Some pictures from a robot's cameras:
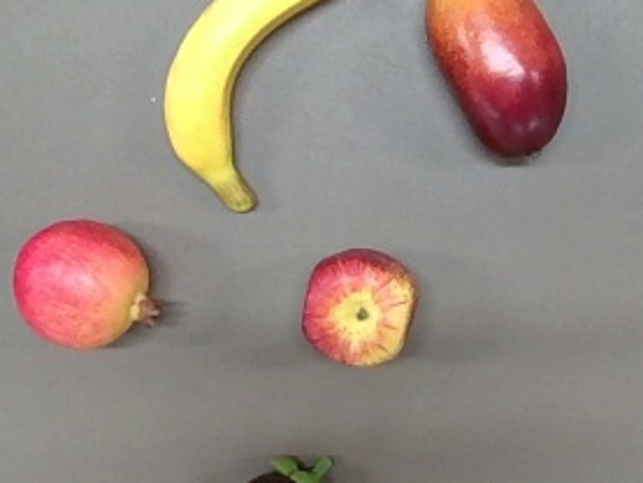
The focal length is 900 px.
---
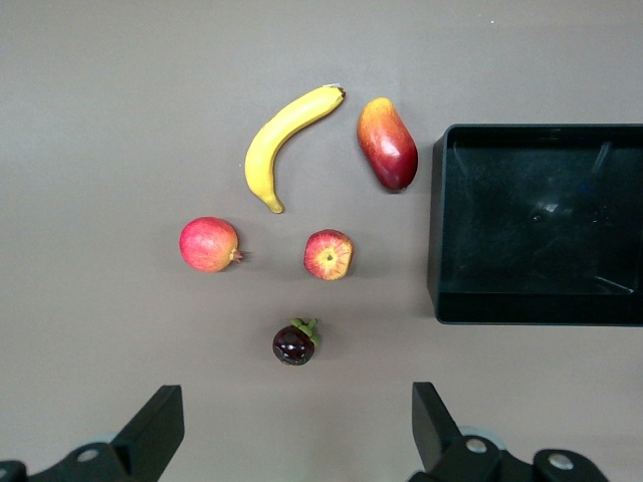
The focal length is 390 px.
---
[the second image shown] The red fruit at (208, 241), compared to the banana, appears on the left side in the image.
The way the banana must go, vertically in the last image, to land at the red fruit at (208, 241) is down.
